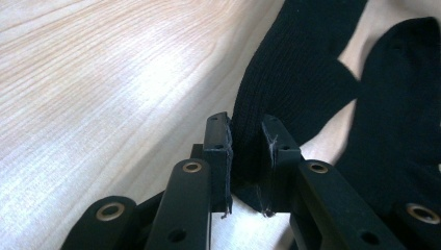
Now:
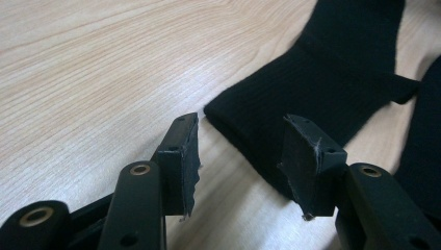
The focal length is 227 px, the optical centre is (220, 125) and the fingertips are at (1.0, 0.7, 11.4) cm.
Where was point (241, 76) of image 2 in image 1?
[202, 72]
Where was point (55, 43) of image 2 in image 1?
out of view
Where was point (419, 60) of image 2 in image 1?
[363, 42]
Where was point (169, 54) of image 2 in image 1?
[123, 54]
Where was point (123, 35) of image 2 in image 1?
[68, 35]
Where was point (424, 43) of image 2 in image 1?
[367, 25]
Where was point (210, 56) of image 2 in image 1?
[168, 53]
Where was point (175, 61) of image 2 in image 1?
[131, 62]
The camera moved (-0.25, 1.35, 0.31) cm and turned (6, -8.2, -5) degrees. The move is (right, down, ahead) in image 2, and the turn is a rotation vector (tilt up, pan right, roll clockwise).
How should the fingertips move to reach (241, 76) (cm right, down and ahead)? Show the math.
Match in image 1: (202, 72)
Lens distortion: small
Corrected for the turn = (202, 72) rotated by (-6, 8.2, 5) degrees = (238, 97)
Shift in y = 97 − 76 = 21 px
Pixels from centre = 97 − 125 = -28 px
Depth = (focal length × move down − pixels from centre × move ahead) / shift = (227 × 1.35 − (-28) × 0.31) / 21 = (306.45 − (-8.68)) / 21 = 315.13 / 21 = 15.0 cm
Right of the camera = (x − centre x) × depth / focal length = (241 − 220) × 15.0 / 227 = 1.4 cm
Down from the camera = (y − centre y) × depth / focal length = (76 − 125) × 15.0 / 227 = -3.2 cm
Offset = (right, down, depth) − fingertips = (1.4, -3.2, 15.0) − (1.0, 0.7, 11.4) = (0.4, -3.9, 3.6) cm
Is that point where the fingertips would close? no
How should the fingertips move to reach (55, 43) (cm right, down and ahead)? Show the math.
Match in image 1: out of view, so can't triangulate
Depth by eye ≈ 13.6 cm
Right of the camera = (x − centre x) × depth / focal length = (55 − 220) × 13.6 / 227 = -9.9 cm
Down from the camera = (y − centre y) × depth / focal length = (43 − 125) × 13.6 / 227 = -4.9 cm
Offset = (right, down, depth) − fingertips = (-9.9, -4.9, 13.6) − (1.0, 0.7, 11.4) = (-10.9, -5.6, 2.2) cm
Is that point where the fingertips would close? no
